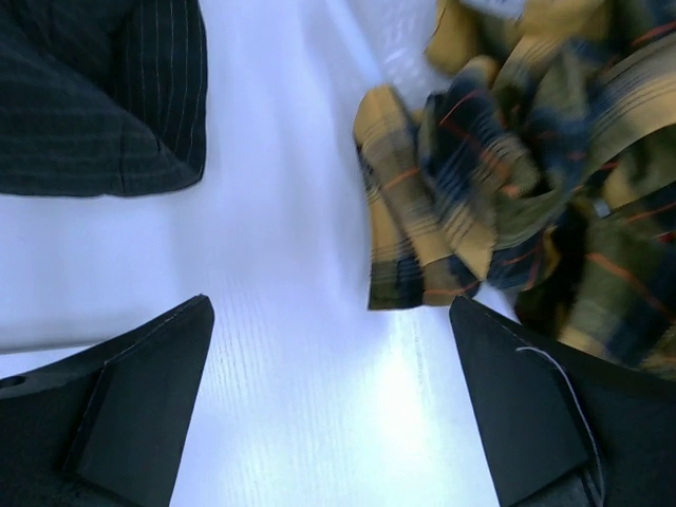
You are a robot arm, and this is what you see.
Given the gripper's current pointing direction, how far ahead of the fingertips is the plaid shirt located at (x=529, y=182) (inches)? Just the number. 2.5
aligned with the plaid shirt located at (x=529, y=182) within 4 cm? nope
